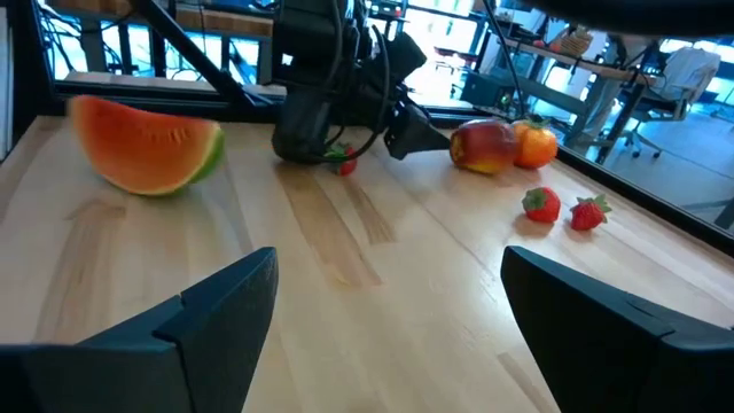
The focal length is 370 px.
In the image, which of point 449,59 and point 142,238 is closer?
point 142,238

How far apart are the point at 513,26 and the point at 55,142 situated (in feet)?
13.09

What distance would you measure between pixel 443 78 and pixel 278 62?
4058mm

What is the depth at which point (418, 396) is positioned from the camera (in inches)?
8.40

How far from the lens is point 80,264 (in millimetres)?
247

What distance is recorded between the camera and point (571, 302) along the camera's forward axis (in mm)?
80

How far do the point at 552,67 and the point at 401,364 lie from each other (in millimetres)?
3900

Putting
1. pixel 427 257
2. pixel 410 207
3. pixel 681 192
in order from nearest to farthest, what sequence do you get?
pixel 427 257
pixel 410 207
pixel 681 192

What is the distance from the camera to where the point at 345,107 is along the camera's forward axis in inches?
16.96

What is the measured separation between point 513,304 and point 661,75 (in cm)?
443.5

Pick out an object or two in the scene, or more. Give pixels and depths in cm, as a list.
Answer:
- watermelon slice [150,145]: 30.0 cm

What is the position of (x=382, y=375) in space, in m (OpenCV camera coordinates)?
(0.009, 0.099, 0.221)

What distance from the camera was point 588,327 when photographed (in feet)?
0.25

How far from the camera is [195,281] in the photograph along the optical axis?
0.837 feet

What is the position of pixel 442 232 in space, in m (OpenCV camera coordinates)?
(0.073, 0.025, 0.368)

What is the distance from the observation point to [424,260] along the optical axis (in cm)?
32.4

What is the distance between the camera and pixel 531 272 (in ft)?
0.31

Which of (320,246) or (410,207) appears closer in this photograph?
(320,246)
